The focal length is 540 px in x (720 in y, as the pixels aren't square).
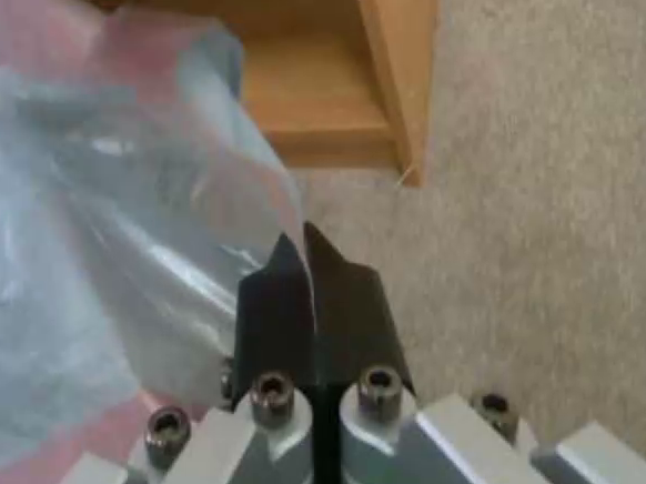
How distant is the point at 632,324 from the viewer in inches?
17.22

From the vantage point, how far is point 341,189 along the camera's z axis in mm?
551

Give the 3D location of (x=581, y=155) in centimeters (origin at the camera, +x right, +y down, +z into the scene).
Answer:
(22.3, -5.7, 49.6)

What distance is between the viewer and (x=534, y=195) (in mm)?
495

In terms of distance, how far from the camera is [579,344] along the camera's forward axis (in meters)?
0.44

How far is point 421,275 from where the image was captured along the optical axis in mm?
500

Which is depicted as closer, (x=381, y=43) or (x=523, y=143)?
(x=381, y=43)

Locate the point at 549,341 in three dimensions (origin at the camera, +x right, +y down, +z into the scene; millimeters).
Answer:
(176, 58, 450)

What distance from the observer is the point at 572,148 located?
501 millimetres

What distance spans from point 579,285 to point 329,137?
227 millimetres

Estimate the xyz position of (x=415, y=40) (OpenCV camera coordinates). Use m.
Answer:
(0.081, -0.135, 0.486)

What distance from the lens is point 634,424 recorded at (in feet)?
1.36

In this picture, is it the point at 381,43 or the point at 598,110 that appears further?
the point at 598,110

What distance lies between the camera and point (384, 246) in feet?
1.70

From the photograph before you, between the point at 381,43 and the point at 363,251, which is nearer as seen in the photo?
the point at 381,43

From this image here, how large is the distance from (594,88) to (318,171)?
0.26 meters

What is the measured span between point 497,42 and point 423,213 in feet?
0.53

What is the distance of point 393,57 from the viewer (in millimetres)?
409

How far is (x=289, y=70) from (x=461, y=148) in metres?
0.18

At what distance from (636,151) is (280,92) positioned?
0.31m

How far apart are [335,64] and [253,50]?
0.10 m
